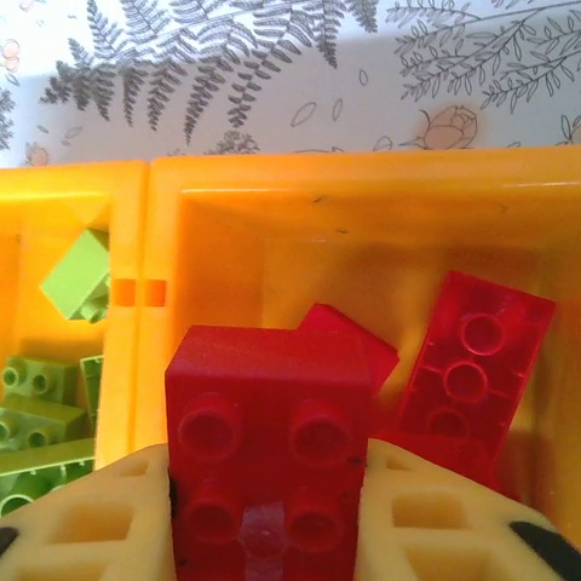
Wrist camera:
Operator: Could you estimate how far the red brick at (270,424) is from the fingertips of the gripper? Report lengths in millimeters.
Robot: 28
